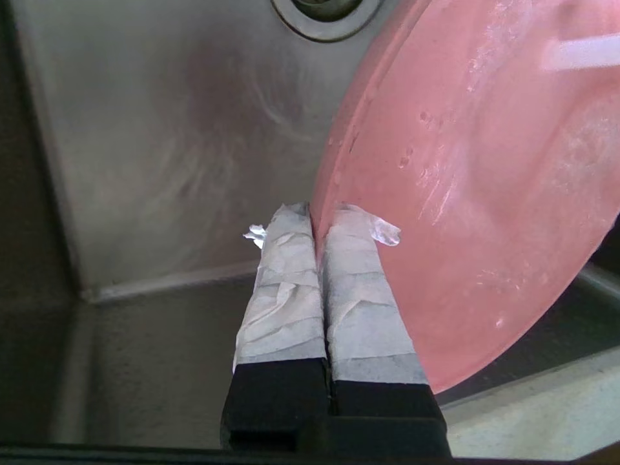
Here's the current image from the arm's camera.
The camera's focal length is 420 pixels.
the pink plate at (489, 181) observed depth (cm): 18.2
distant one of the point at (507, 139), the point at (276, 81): point at (276, 81)
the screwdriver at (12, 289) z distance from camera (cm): screwdriver not found
